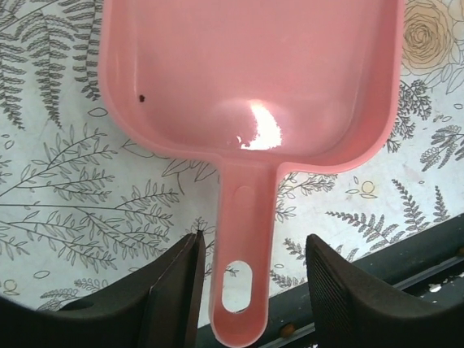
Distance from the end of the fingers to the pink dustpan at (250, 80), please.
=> 0.086 m.
